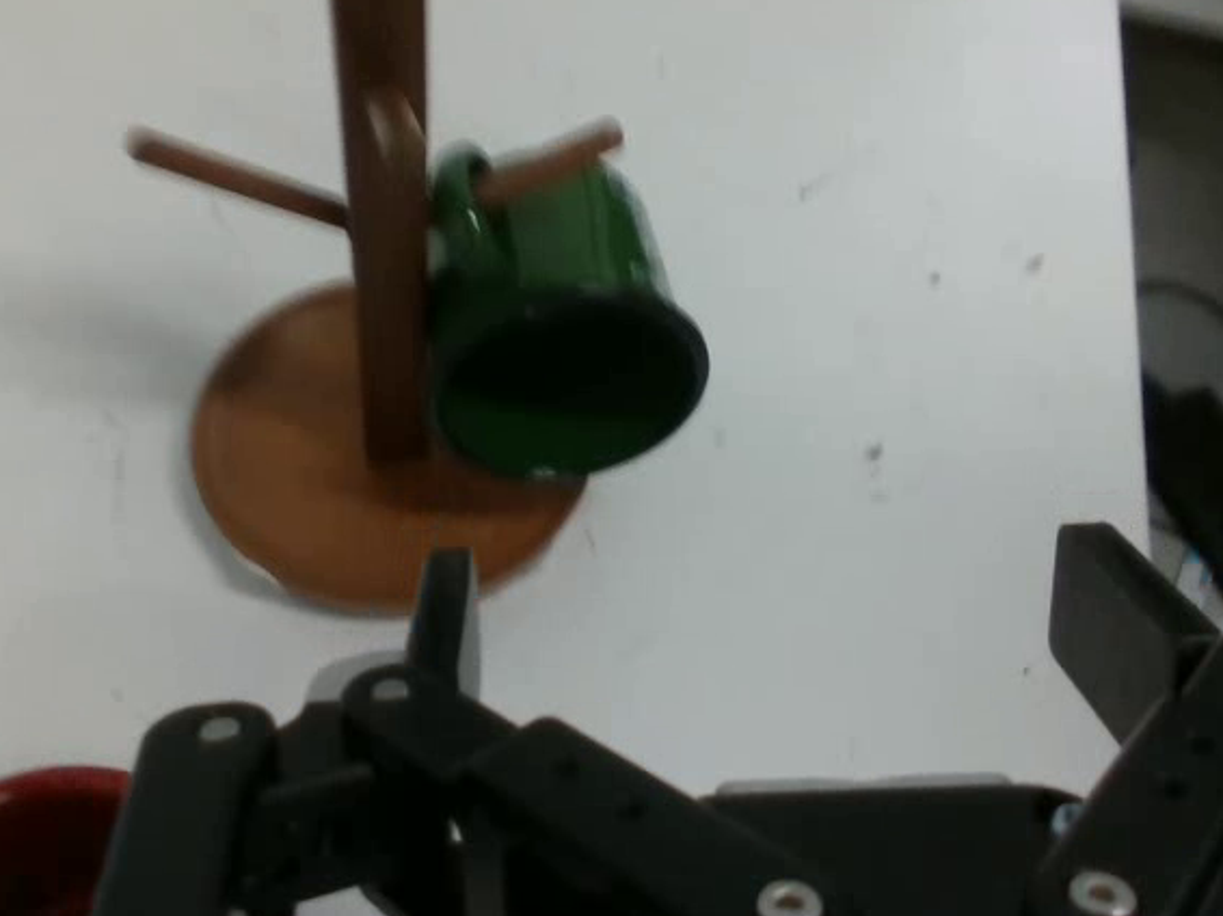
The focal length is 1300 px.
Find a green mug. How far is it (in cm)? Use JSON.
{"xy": [569, 366], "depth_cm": 43.4}
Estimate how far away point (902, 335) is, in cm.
54.7
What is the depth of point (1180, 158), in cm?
151.9
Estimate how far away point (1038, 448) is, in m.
0.521
